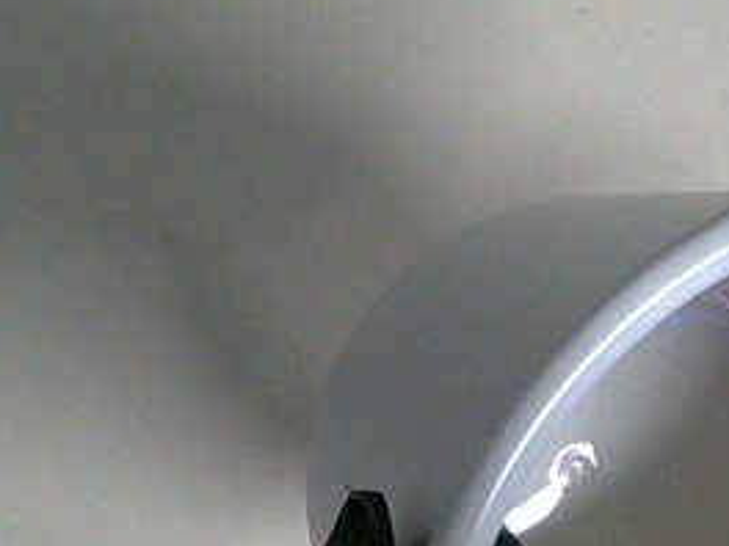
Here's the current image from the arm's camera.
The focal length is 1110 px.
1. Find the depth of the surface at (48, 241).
About 21.5 cm.
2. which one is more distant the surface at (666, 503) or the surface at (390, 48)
The surface at (390, 48).
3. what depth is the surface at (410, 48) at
About 22.9 cm.
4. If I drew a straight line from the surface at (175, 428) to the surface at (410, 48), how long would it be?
About 9.1 cm.
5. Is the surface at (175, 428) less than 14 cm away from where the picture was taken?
Nope.
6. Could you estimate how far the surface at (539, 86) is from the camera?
About 23.1 cm.
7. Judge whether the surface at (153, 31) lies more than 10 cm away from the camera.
Yep.
